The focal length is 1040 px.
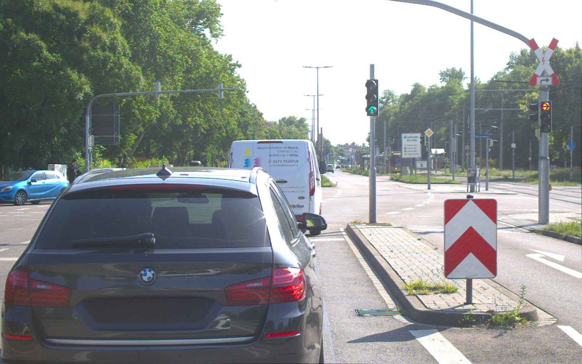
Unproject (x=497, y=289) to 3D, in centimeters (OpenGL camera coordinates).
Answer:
(233, -124, -1165)

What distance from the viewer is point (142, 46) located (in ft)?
217

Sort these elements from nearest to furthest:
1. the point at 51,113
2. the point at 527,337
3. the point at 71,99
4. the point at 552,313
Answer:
the point at 527,337, the point at 552,313, the point at 71,99, the point at 51,113

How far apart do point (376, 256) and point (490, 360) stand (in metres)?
8.32

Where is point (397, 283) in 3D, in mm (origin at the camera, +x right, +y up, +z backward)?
(1282, -1226, -12239)

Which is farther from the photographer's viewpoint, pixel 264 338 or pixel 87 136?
pixel 87 136

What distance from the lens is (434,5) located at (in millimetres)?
26749

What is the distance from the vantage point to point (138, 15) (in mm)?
66217

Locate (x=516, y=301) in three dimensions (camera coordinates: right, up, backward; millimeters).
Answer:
(2243, -1211, -10259)

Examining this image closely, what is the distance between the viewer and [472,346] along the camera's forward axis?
864 centimetres

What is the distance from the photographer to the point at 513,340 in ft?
29.6

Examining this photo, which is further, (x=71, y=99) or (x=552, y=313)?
(x=71, y=99)

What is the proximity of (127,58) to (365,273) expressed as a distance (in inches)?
1885

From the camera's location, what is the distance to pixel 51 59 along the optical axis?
183 feet

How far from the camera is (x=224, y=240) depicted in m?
5.33

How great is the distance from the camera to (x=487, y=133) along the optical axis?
55.0 m

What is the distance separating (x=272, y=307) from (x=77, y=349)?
102 cm

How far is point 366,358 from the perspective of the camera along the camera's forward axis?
26.4 ft

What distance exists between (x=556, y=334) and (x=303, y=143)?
1167 centimetres

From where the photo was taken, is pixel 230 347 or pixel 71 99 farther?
pixel 71 99

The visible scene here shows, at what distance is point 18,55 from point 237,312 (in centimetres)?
5296

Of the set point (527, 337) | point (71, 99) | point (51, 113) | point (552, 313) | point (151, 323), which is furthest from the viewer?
point (51, 113)

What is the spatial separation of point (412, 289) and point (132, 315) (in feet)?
20.7
